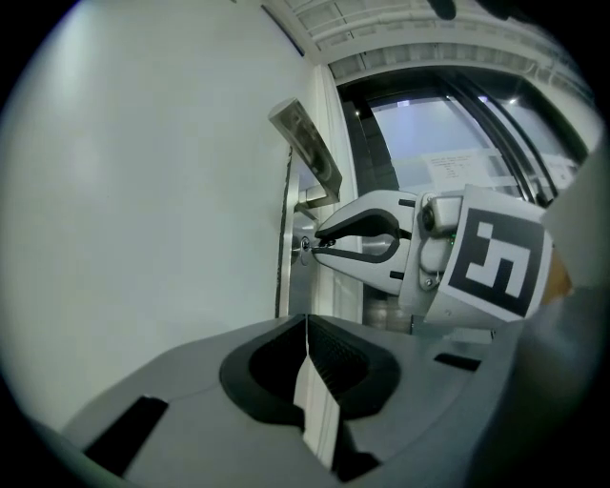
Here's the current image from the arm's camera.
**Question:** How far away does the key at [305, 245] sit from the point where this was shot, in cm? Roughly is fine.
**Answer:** 18

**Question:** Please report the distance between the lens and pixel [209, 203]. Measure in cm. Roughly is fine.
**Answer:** 9

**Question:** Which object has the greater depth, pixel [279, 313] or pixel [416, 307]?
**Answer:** pixel [279, 313]

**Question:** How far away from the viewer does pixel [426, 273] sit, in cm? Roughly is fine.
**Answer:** 9

